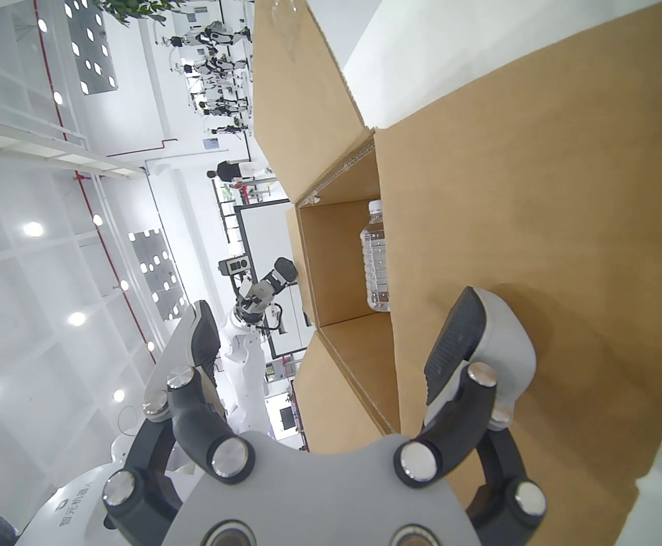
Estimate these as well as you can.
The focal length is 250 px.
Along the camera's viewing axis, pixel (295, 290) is 115.1 centimeters out.
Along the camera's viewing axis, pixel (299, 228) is 44.4 centimeters out.
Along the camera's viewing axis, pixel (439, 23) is 24.7 centimeters out.
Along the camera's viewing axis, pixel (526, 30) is 17.3 centimeters out.
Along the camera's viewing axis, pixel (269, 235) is 106.1 centimeters out.
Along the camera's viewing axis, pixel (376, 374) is 31.8 centimeters out.
